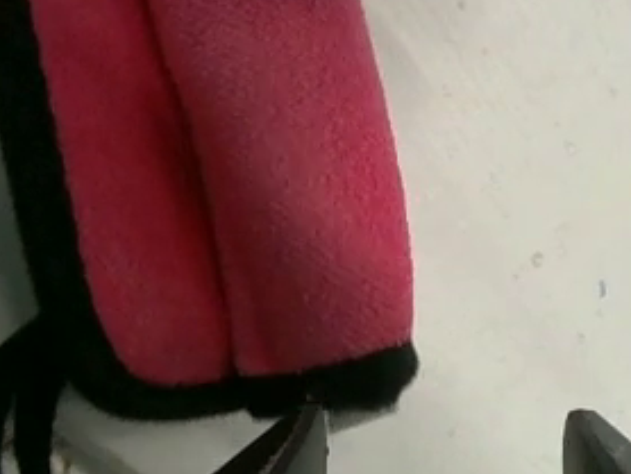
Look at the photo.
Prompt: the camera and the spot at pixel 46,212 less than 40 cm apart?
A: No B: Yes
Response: B

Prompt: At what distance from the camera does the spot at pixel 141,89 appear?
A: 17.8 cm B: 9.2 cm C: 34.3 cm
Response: A

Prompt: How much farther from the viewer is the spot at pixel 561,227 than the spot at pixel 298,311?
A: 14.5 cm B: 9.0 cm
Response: B

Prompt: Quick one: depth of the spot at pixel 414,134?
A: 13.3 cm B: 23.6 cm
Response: B

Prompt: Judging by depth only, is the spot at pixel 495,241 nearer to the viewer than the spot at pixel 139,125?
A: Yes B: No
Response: B

